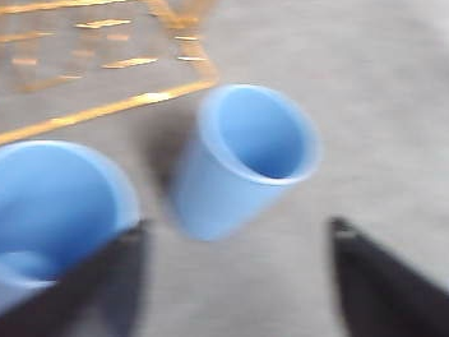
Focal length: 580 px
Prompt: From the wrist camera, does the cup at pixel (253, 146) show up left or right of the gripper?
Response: right

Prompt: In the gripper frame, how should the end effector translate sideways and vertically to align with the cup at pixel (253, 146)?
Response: right by 1.1 centimeters / down by 10.2 centimeters

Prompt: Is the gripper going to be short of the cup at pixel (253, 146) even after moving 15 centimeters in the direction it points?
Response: yep

